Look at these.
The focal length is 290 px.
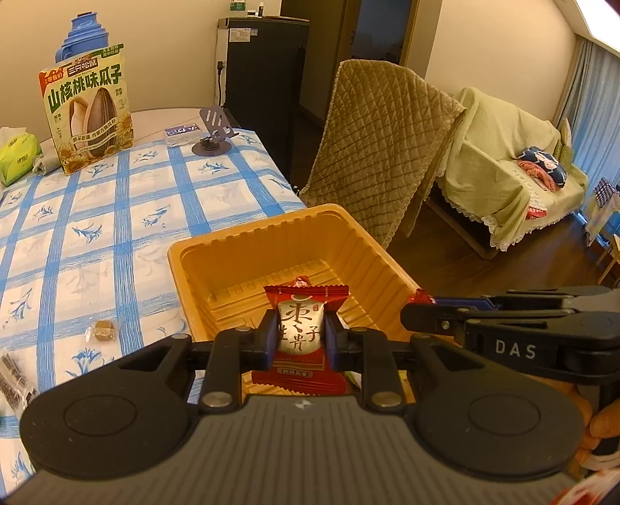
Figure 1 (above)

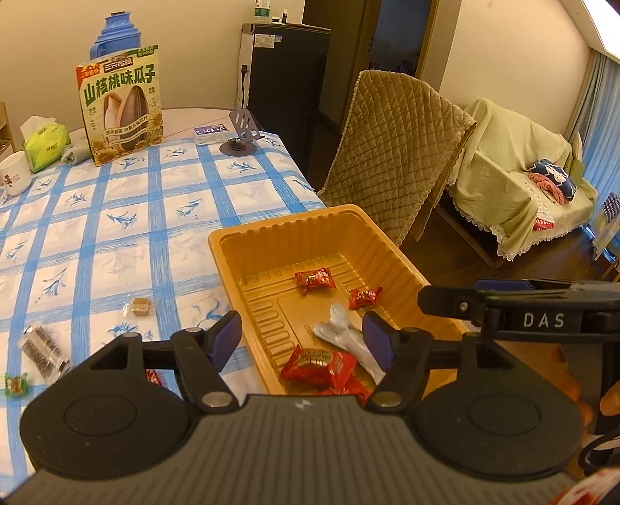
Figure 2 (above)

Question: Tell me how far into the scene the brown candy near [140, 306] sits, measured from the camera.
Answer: 11.8 inches

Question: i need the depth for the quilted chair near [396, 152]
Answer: 31.8 inches

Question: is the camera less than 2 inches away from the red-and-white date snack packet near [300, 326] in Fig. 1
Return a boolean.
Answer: false

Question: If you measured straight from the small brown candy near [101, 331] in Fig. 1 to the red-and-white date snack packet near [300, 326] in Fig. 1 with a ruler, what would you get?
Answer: 9.7 inches

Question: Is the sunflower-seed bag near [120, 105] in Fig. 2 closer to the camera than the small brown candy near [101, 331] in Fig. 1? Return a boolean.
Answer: false

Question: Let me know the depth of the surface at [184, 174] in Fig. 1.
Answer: 19.6 inches

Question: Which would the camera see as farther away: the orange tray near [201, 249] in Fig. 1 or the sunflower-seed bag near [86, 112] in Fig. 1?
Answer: the sunflower-seed bag

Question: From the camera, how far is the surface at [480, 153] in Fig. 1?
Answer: 56.3 inches

